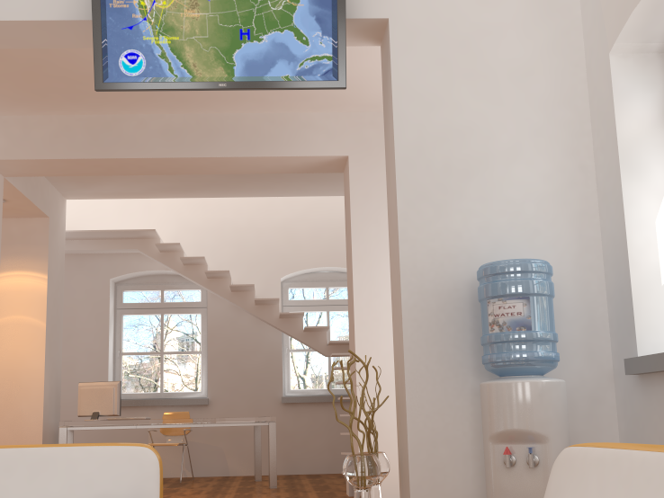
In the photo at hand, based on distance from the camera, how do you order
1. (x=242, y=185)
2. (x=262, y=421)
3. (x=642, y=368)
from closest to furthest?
1. (x=642, y=368)
2. (x=262, y=421)
3. (x=242, y=185)

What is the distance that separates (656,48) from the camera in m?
4.35

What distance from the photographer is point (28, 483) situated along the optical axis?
114 inches

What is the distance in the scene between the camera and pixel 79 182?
886 cm

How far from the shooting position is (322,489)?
8131mm

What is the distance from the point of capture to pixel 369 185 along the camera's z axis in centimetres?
700

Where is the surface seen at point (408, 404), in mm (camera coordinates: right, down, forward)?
(405, 819, 4203)

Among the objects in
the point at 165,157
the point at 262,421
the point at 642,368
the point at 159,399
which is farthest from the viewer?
the point at 159,399

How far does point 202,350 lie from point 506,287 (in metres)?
7.46

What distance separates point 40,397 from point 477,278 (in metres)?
5.91

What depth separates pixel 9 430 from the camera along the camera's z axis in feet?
27.1

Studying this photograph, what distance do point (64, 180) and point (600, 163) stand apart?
619cm

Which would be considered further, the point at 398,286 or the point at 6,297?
the point at 6,297

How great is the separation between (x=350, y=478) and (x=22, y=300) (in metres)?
5.68

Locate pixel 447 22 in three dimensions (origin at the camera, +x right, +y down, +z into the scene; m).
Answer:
(0.66, -1.30, 4.67)

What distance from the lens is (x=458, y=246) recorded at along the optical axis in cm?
440

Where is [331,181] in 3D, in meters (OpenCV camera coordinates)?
(-0.01, -0.77, 9.16)

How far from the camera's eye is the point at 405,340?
427cm

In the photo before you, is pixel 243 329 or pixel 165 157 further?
pixel 243 329

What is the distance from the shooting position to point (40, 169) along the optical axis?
7.10 m

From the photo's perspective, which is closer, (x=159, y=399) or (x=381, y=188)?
(x=381, y=188)

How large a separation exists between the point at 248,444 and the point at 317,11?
7069 mm

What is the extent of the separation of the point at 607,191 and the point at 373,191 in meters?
2.84
